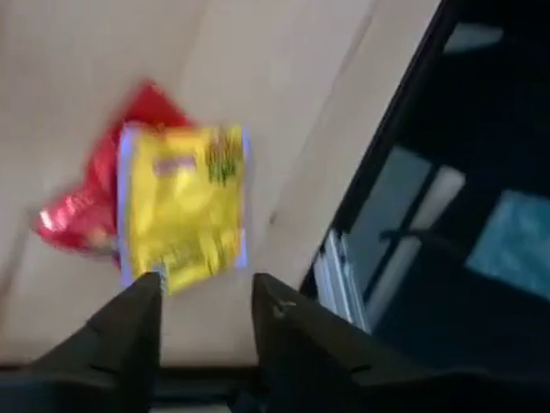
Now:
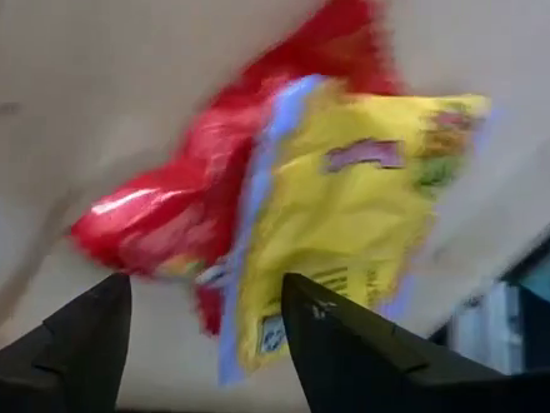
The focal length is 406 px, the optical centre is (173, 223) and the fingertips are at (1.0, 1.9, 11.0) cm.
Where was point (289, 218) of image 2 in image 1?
[145, 205]
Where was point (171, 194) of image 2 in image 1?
[85, 199]
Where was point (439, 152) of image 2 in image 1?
[213, 158]
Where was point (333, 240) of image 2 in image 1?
[177, 215]
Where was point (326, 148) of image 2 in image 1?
[154, 164]
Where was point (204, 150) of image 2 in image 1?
[97, 173]
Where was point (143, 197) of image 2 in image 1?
[70, 202]
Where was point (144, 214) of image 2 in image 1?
[72, 211]
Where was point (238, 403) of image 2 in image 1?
[166, 353]
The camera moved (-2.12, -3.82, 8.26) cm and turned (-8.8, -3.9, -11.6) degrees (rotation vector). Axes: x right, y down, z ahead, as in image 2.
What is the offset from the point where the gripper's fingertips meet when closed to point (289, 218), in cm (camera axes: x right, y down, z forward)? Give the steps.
Match in image 1: (145, 205)
Lens distortion: small
Corrected for the turn = (145, 205) rotated by (8.8, 3.9, 11.6) degrees = (183, 140)
Parallax in x = 183 - 289 = -106 px
Pixels from centre = 183 - 173 = 10 px
Depth = (focal length * move right - pixels from centre * move ahead) / parallax = (406 * (-2.12) - 10 * 8.26) / (-106) = (-860.72 - 82.6) / (-106) = -943.32 / (-106) = 8.9 cm
Right of the camera = (x - centre x) * depth / focal length = (289 - 173) * 8.9 / 406 = 2.5 cm
Down from the camera = (y - centre y) * depth / focal length = (218 - 223) * 8.9 / 406 = -0.1 cm
From the fingertips = (right, down, depth) - fingertips = (2.5, -0.1, 8.9) - (1.0, 1.9, 11.0) = (1.5, -2.0, -2.1) cm
Would the fingertips close on that exact spot? no
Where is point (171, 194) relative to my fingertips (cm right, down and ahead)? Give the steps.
Match in image 1: (85, 199)
Lens distortion: small
Corrected for the turn = (85, 199) rotated by (8.8, 3.9, 11.6) degrees = (125, 122)
Parallax in y = 122 - 194 = -72 px
Pixels from centre = 122 - 223 = -101 px
Depth = (focal length * move down - pixels from centre * move ahead) / parallax = (406 * (-3.82) - (-101) * 8.26) / (-72) = (-1550.92 - (-834.26)) / (-72) = -716.66 / (-72) = 10.0 cm
Right of the camera = (x - centre x) * depth / focal length = (171 - 173) * 10.0 / 406 = 0.0 cm
Down from the camera = (y - centre y) * depth / focal length = (194 - 223) * 10.0 / 406 = -0.7 cm
From the fingertips = (right, down, depth) - fingertips = (0.0, -0.7, 10.0) - (1.0, 1.9, 11.0) = (-1.0, -2.6, -1.0) cm
Would the fingertips close on that exact spot? no
